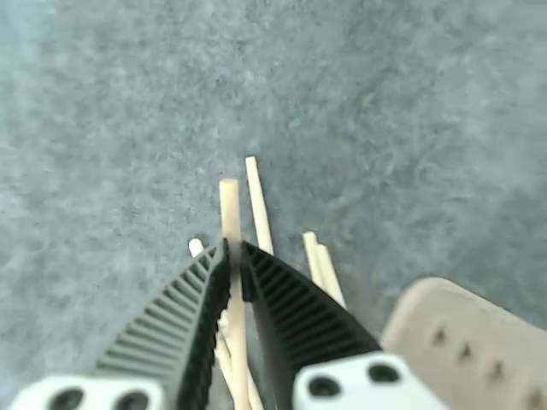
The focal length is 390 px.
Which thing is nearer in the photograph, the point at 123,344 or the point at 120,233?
the point at 123,344

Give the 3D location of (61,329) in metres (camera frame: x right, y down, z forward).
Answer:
(-0.093, 0.057, 0.177)

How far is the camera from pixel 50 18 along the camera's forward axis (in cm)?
16.6

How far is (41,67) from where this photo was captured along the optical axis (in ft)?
0.552

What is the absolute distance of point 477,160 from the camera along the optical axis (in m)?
0.206

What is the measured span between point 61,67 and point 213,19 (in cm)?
6.9

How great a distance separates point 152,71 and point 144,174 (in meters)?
0.046

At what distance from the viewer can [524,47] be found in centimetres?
20.5

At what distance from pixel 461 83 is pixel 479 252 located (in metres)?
0.091

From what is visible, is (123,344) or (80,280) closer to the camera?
(123,344)

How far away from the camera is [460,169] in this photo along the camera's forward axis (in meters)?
0.205

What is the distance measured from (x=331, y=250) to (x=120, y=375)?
13.2 cm

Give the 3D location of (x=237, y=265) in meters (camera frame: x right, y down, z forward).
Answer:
(-0.010, 0.021, 0.136)

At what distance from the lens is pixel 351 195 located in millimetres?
195

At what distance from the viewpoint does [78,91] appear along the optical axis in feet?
0.562

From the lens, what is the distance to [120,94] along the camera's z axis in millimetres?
174

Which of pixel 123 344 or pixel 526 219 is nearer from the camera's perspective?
pixel 123 344

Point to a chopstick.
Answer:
(229, 206)
